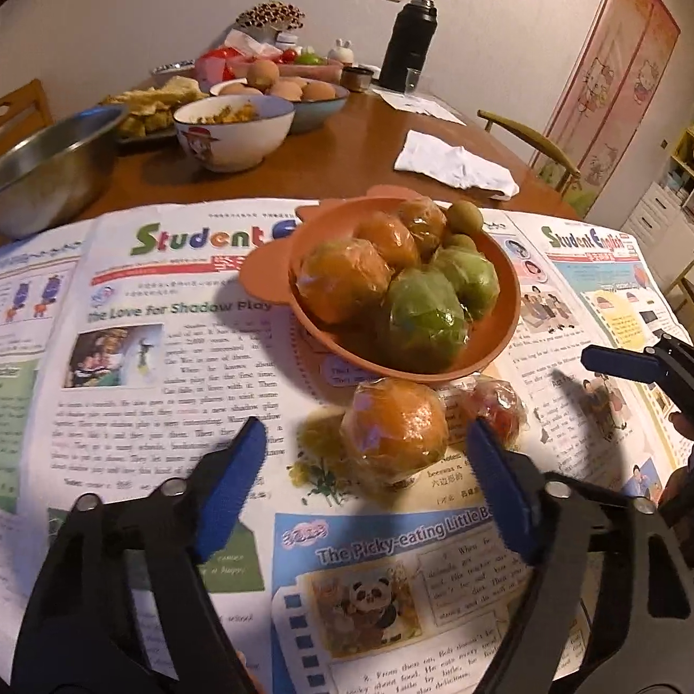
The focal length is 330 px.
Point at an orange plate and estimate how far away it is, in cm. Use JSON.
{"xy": [504, 315], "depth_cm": 18.3}
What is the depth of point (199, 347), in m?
0.148
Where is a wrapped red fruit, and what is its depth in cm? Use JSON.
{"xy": [493, 409], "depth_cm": 13.9}
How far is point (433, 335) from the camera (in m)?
0.134
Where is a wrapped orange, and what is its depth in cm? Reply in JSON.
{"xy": [393, 427], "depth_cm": 10.9}
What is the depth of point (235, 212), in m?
0.210
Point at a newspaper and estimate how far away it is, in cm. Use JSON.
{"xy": [151, 374], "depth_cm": 13.4}
